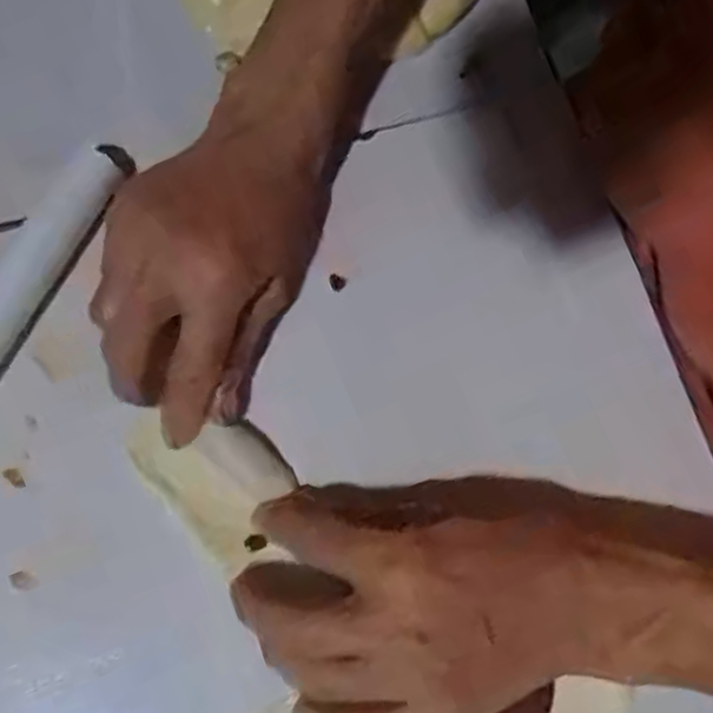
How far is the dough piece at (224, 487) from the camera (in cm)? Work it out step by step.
Endpoints: (155, 411), (279, 560)
Real span: about 8.8 cm
Span in the image = sqrt((279 - 155)^2 + (560 - 411)^2) = 194 px
Focal length: about 780 px
Distance = focal length * real span / span in the image = 780 * 8.8 / 194 = 35.4 cm
